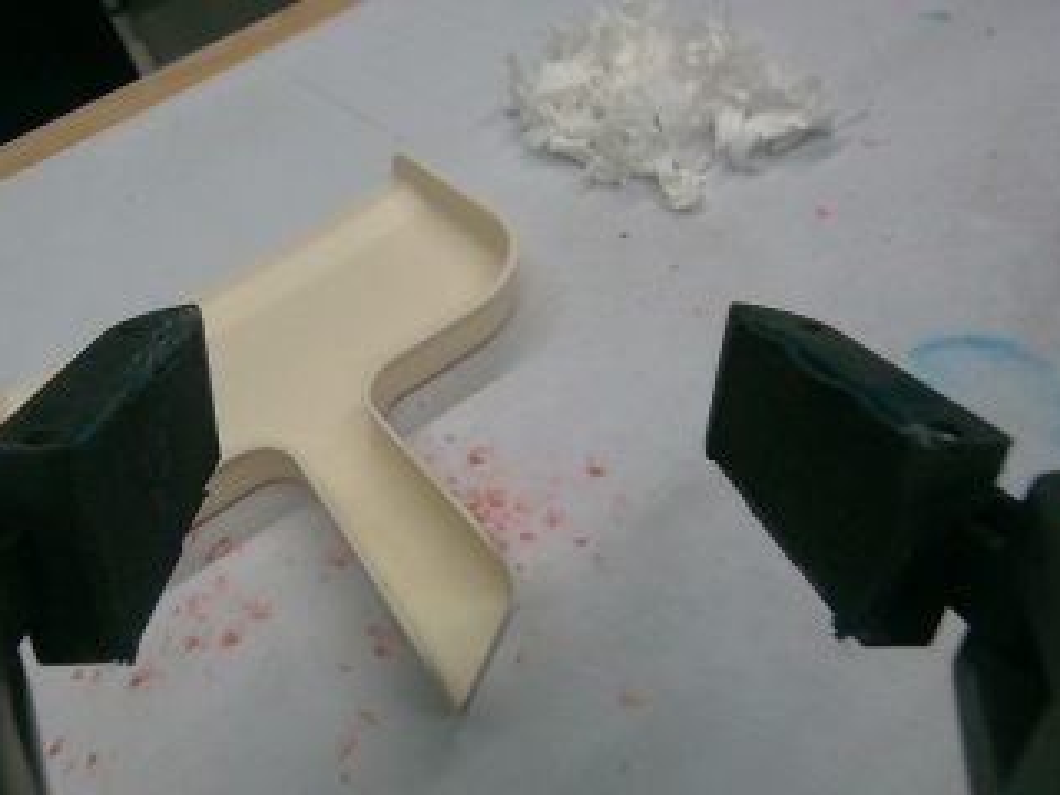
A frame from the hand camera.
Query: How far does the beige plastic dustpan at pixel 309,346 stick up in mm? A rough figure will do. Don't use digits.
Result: sixteen millimetres
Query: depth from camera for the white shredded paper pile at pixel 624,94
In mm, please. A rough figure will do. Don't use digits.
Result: two hundred seventy-seven millimetres
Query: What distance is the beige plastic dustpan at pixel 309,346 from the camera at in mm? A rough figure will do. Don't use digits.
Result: two hundred forty-three millimetres
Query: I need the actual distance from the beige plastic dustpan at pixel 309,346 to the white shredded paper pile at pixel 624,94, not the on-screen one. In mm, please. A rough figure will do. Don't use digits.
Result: one hundred fifty-six millimetres
